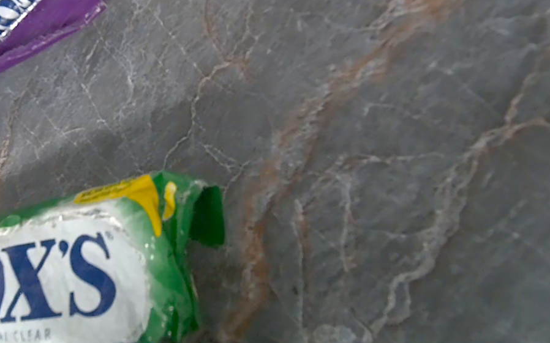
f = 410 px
please estimate depth for the point at column 370, row 145
In m, please. -> 0.107 meters
Quick one: depth of the point at column 386, row 296? In m, please. -> 0.109 meters
Out of the point at column 175, row 255 and the point at column 233, row 16, which one is the farther away? -> The point at column 233, row 16
Find the real distance, not the image one, between the point at column 332, row 25 and the point at column 386, row 296. In m, please. -> 0.062 meters
